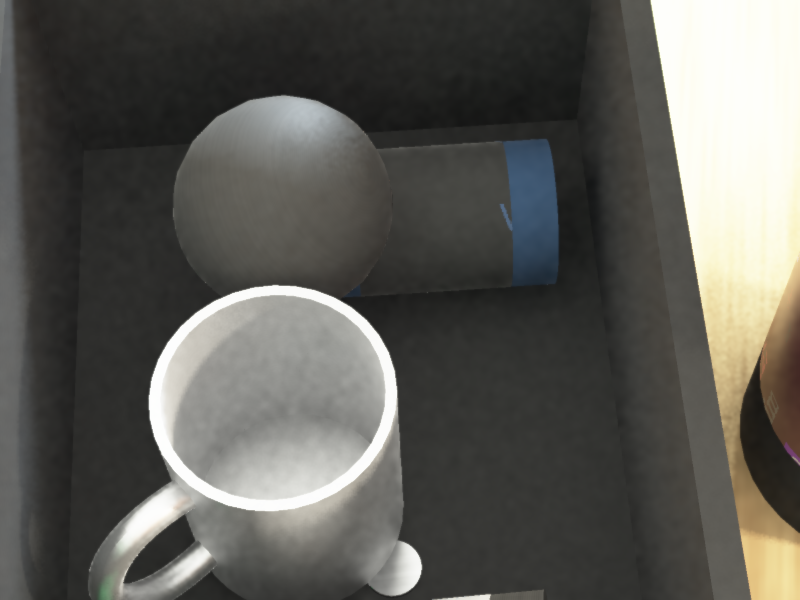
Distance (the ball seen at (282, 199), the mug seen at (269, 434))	0.105 metres
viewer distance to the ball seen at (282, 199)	0.463 metres
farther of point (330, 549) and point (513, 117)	point (513, 117)
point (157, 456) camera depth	0.541 metres
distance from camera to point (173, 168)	0.595 metres
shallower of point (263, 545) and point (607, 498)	point (263, 545)
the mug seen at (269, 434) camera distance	0.537 metres
